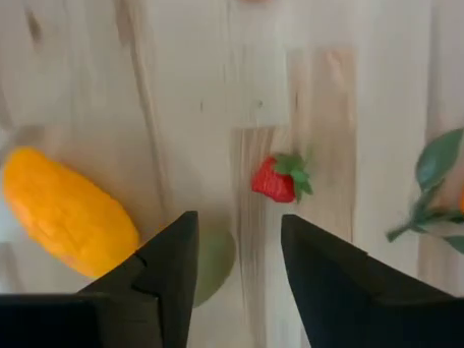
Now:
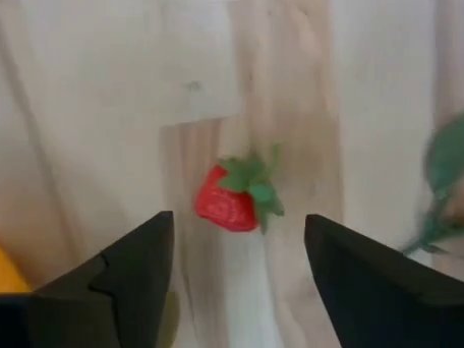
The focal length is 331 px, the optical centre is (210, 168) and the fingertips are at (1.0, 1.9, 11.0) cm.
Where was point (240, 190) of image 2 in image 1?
[285, 173]
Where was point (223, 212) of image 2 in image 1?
[271, 188]
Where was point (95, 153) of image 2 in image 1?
[187, 141]
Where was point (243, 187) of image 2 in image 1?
[286, 172]
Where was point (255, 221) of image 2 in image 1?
[293, 195]
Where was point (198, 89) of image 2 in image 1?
[261, 106]
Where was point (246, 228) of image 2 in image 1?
[286, 200]
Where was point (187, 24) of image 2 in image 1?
[258, 63]
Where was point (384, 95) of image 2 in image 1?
[390, 117]
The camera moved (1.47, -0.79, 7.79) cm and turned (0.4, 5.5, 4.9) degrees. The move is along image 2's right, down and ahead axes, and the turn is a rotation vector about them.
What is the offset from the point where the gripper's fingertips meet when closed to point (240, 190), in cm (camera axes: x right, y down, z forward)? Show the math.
Match in image 1: (285, 173)
Lens distortion: small
With the camera's turn undone = (285, 173) rotated by (-0.4, -5.5, -4.9) degrees = (252, 170)
Shift in y = 170 - 190 = -20 px
Pixels from centre = 170 - 168 = 2 px
Depth = (focal length * move down - pixels from centre * move ahead) / shift = (331 * (-0.79) - 2 * 7.79) / (-20) = (-261.49 - 15.58) / (-20) = -277.07 / (-20) = 13.9 cm
Right of the camera = (x - centre x) * depth / focal length = (240 - 210) * 13.9 / 331 = 1.3 cm
Down from the camera = (y - centre y) * depth / focal length = (190 - 168) * 13.9 / 331 = 0.9 cm
From the fingertips = (right, down, depth) - fingertips = (1.3, 0.9, 13.9) - (1.0, 1.9, 11.0) = (0.3, -1.0, 2.9) cm
If I closed now, would that point be between the fingertips? no
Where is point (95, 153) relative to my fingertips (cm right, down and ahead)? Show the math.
Match in image 1: (187, 141)
Lens distortion: small
With the camera's turn undone = (187, 141) rotated by (-0.4, -5.5, -4.9) degrees = (153, 146)
Shift in x = 153 - 95 = 58 px
Pixels from centre = 153 - 210 = -57 px
Depth = (focal length * move right - pixels from centre * move ahead) / shift = (331 * 1.47 - (-57) * 7.79) / 58 = (486.57 - (-444.03)) / 58 = 930.6 / 58 = 16.0 cm
Right of the camera = (x - centre x) * depth / focal length = (95 - 210) * 16.0 / 331 = -5.6 cm
Down from the camera = (y - centre y) * depth / focal length = (153 - 168) * 16.0 / 331 = -0.7 cm
From the fingertips = (right, down, depth) - fingertips = (-5.6, -0.7, 16.0) - (1.0, 1.9, 11.0) = (-6.6, -2.6, 5.0) cm
If I closed now, would that point be between the fingertips? no
